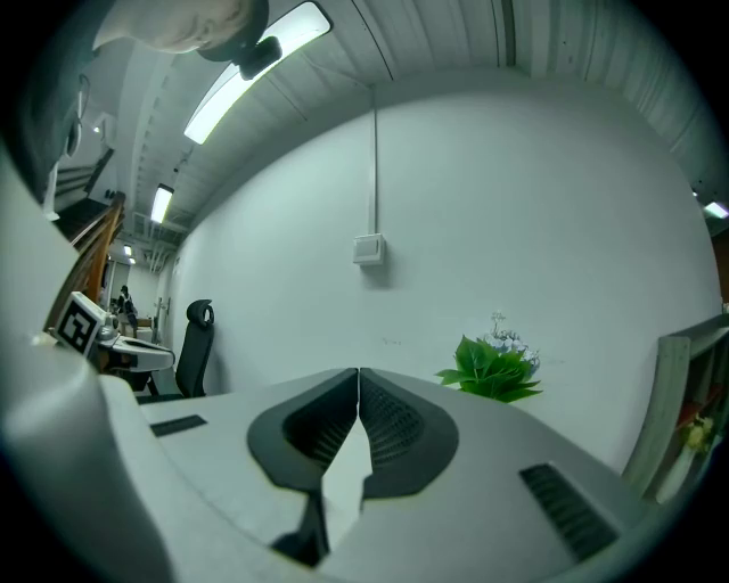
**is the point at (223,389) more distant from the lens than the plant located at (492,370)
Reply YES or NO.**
YES

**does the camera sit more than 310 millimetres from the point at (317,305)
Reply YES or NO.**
YES

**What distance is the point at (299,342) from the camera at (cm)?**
61.0 centimetres

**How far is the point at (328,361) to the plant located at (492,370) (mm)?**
471 millimetres

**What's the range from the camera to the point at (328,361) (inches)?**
21.3 inches

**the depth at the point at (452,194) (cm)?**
45.5 centimetres

